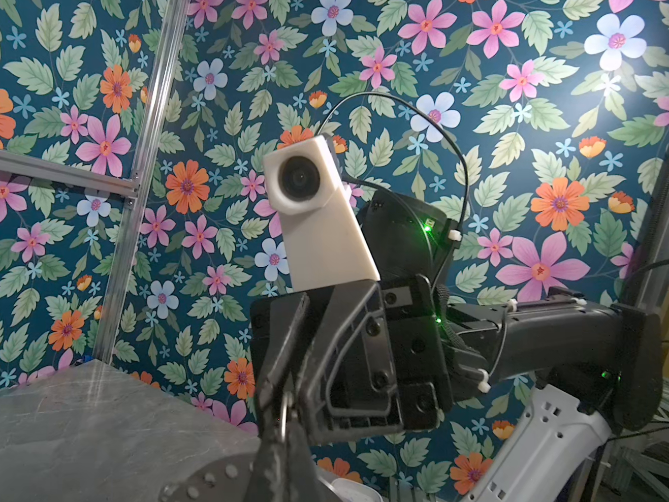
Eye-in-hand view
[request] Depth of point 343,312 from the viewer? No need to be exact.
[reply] Somewhere near 6 inches.
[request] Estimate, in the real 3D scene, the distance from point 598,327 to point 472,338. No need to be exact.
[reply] Approximately 7 inches.
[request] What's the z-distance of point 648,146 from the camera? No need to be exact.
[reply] Estimated at 26 inches.
